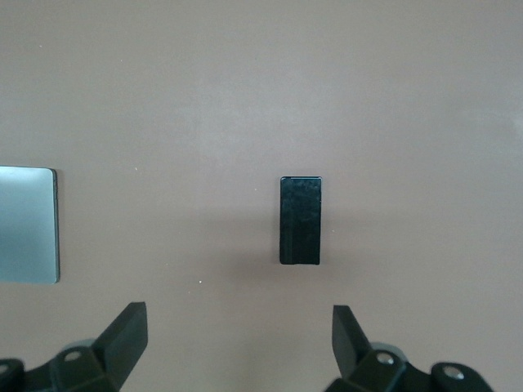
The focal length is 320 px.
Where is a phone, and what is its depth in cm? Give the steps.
Location: (301, 220)
Opposite edges: (300, 176), (300, 264)
Span in the image = 264 - 176 = 88 px
True span ~ 15.4 cm
Distance from the camera = focal length * true span / span in the image = 320 * 15.4 / 88 = 56.0 cm
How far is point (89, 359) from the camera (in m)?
0.11
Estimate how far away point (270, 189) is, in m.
0.56
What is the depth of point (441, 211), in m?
0.56
